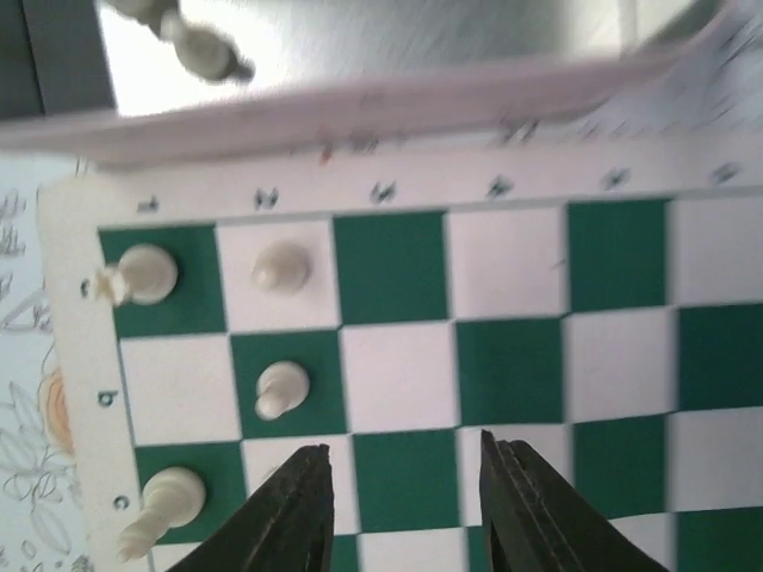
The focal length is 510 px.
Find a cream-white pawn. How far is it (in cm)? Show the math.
Location: (174, 493)
Edges: (118, 538), (199, 478)
Span in the image = √((199 − 118)² + (538 − 478)²) = 101 px
Physical span ≈ 3.1 cm
Depth = focal length × physical span / span in the image = 510 × 3.1 / 101 = 15.7 cm
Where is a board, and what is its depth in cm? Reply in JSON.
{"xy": [574, 297], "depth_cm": 16.9}
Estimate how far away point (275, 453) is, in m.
0.17
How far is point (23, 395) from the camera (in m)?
0.17
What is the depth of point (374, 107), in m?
0.12
